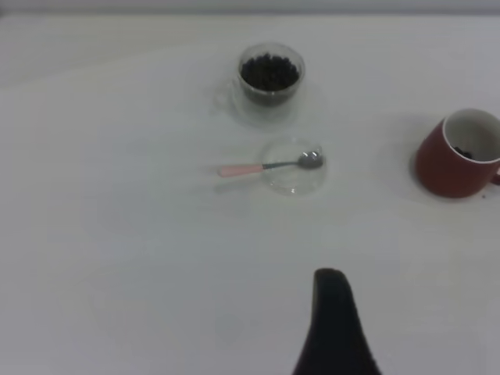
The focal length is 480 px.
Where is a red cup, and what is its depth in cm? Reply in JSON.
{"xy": [451, 175], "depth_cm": 54.9}
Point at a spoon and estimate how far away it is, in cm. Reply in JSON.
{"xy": [309, 160], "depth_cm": 60.8}
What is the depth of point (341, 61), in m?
0.695
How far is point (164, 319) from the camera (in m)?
0.511
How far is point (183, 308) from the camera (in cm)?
51.6
